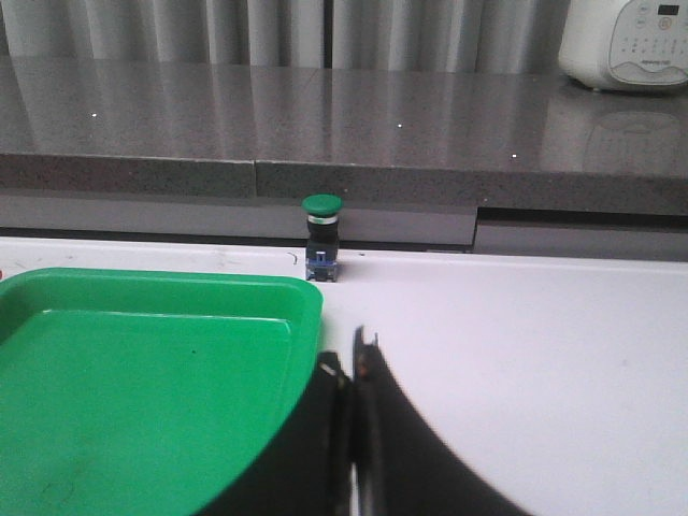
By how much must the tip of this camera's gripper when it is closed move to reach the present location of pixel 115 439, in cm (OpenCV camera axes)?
(-14.0, 8.6, 20.8)

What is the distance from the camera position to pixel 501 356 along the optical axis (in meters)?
0.408

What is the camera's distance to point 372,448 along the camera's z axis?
7.6 centimetres

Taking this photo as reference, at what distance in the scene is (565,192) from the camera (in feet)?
1.701

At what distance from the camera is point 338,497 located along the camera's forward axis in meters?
0.065

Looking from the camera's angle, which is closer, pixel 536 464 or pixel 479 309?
pixel 536 464

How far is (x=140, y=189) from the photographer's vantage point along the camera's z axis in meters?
0.545

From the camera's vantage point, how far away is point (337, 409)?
87 mm

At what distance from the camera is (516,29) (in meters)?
1.000

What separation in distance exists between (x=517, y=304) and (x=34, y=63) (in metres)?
0.947

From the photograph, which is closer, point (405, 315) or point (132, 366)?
point (132, 366)

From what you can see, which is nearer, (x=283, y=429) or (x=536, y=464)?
(x=283, y=429)

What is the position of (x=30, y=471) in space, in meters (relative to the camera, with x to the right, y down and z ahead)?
(-0.176, 0.128, 0.303)

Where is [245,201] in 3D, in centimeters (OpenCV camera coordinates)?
(-10.0, -4.6, 55.5)

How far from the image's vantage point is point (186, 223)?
56.9 centimetres

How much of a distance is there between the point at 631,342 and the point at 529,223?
0.163 metres

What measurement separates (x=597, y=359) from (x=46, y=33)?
1071 millimetres

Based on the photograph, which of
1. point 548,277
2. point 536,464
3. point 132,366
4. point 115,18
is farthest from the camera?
point 115,18

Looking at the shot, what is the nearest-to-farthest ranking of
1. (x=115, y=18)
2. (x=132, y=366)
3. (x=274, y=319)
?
(x=132, y=366), (x=274, y=319), (x=115, y=18)

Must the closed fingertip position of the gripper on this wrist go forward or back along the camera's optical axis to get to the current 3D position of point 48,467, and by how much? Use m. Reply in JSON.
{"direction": "forward", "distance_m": 0.189}

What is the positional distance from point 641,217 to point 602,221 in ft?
0.126

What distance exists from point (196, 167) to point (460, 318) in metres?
0.294

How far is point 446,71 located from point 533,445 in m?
0.848

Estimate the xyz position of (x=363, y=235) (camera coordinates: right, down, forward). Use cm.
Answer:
(2.5, -1.0, 57.0)

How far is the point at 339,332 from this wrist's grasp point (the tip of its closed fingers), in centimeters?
31.5

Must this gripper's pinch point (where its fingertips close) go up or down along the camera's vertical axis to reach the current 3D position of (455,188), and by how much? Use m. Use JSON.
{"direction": "up", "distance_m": 0.088}

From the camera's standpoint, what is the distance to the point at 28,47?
101.3 cm
